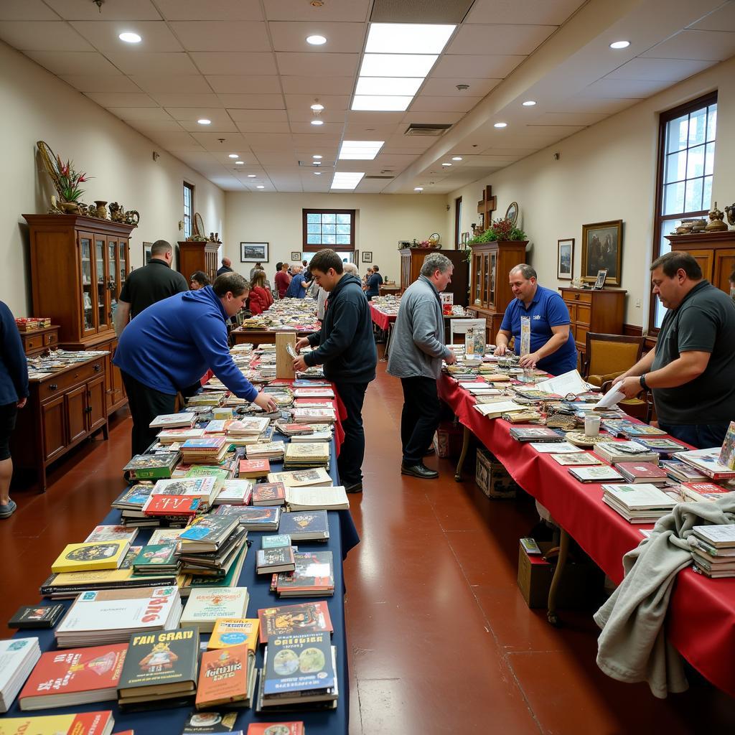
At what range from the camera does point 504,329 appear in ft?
18.9

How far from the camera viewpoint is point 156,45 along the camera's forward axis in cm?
600

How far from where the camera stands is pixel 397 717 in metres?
2.43

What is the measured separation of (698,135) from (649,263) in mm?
1511

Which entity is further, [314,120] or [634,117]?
[314,120]

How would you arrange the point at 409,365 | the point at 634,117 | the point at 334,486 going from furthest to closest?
the point at 634,117 → the point at 409,365 → the point at 334,486

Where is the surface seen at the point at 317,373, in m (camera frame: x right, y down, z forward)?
(-0.38, 0.05, 4.77)

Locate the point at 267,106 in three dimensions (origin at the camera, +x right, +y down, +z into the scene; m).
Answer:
(-1.36, -3.53, 8.41)

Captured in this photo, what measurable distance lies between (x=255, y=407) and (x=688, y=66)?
5.63 metres

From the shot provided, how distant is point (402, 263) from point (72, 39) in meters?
12.0

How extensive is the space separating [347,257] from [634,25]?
15.8 m

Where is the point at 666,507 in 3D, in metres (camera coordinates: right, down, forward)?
(1.07, 0.50, 2.22)

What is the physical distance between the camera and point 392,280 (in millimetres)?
19844

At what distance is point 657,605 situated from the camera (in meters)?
1.84

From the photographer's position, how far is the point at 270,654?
4.68 feet

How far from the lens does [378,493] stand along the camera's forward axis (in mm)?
4871

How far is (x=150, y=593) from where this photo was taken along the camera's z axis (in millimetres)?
1644

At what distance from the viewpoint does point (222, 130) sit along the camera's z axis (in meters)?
9.95

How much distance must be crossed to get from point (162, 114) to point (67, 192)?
2.89 metres

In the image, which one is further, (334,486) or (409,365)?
(409,365)

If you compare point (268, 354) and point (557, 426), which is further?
point (268, 354)

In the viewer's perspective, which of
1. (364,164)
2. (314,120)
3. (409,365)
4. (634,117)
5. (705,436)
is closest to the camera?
(705,436)

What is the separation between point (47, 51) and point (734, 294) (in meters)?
6.47
